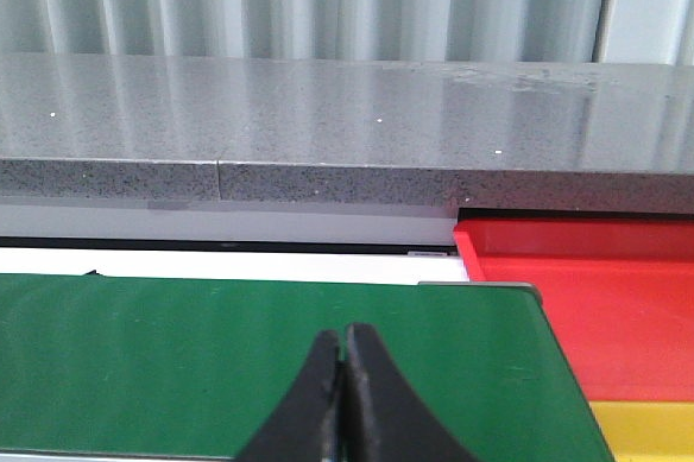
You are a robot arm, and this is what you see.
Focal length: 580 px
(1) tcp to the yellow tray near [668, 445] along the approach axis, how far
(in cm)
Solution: Looks like 17.1 centimetres.
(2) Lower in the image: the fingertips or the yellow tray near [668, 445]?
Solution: In the image, the yellow tray near [668, 445] appears lower than the fingertips.
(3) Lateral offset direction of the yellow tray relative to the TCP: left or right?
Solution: Looks like right.
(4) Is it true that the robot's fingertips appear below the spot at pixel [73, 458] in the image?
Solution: No.
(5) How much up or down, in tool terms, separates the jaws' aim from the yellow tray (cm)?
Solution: Shift 17.1 centimetres down to line up.
